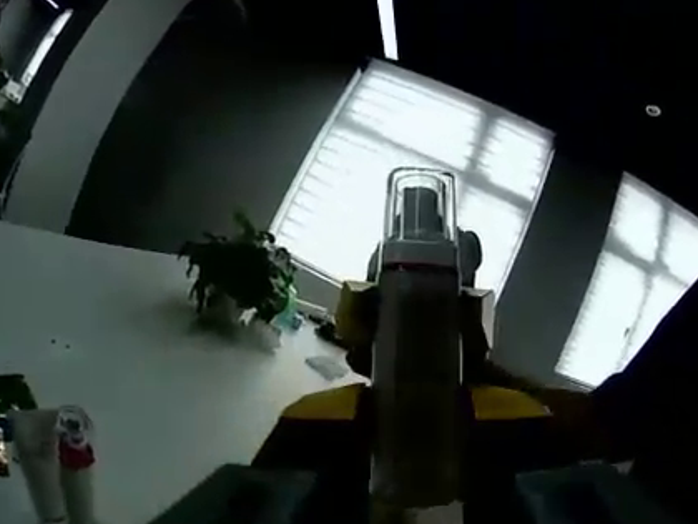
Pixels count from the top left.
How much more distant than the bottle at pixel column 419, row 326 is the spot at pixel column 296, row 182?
253 centimetres
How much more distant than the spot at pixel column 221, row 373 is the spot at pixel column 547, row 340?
144 centimetres
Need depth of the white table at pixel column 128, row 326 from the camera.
74 centimetres
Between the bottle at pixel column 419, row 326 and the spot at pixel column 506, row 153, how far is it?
274 centimetres
